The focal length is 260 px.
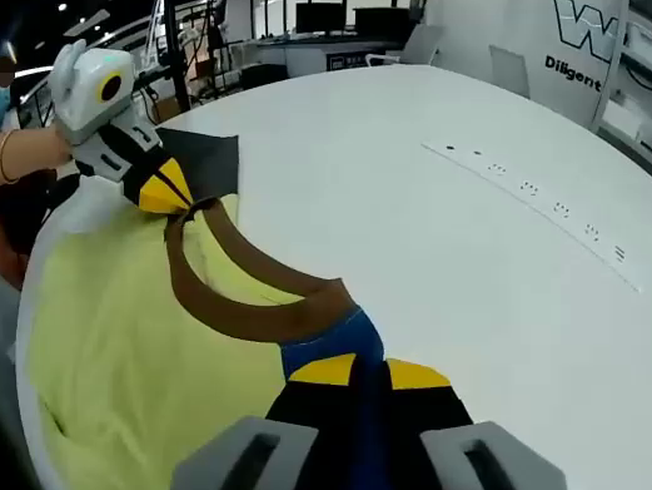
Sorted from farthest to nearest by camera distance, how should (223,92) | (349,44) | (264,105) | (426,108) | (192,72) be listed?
(192,72), (223,92), (349,44), (264,105), (426,108)

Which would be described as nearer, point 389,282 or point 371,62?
point 389,282

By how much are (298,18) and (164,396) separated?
2.870 meters

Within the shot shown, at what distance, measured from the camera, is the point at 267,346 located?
0.121m

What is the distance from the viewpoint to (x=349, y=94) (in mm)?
422

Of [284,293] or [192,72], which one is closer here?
[284,293]

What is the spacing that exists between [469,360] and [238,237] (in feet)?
0.532

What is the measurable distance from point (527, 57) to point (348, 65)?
1.549 metres

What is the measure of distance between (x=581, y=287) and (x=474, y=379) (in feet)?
0.398

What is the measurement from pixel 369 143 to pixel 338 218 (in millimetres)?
130

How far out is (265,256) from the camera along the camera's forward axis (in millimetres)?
164

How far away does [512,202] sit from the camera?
19.4 centimetres

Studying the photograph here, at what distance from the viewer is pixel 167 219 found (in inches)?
8.01

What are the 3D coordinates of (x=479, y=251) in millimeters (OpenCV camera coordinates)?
(105, 5, 159)

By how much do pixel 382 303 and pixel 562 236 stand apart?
178 mm

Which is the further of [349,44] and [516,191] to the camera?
[349,44]

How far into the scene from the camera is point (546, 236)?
16.3 cm

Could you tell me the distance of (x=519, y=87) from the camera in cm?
113.1

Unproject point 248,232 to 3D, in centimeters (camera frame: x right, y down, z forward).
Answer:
(-5.7, -0.9, 18.6)

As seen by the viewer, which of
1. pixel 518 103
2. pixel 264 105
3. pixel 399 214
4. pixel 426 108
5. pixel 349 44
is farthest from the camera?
pixel 349 44

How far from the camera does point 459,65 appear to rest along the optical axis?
1688mm

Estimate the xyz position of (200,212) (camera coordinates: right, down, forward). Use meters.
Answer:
(-0.102, -0.025, 0.196)

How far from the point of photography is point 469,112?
0.365 m
